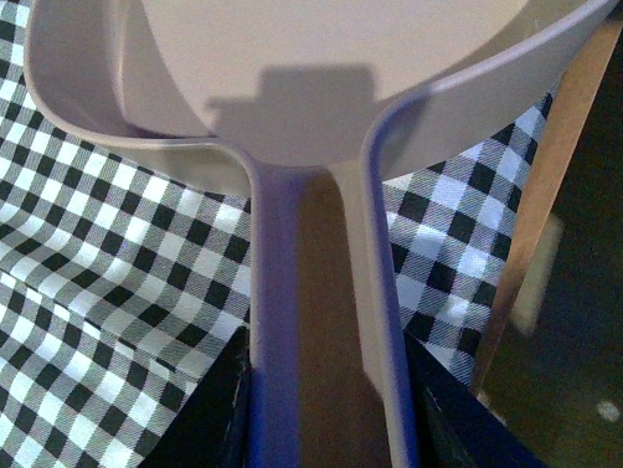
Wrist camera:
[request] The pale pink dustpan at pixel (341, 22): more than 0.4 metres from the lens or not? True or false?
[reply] False.
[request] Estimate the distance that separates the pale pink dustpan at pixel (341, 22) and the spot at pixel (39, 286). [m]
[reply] 0.170 metres.
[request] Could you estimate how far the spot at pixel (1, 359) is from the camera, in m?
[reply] 0.222 metres.
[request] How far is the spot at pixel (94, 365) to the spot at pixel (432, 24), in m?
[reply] 0.194 metres.
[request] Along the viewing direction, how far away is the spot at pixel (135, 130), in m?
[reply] 0.201 metres.
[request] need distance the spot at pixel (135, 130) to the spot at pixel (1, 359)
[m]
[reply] 0.127 metres.
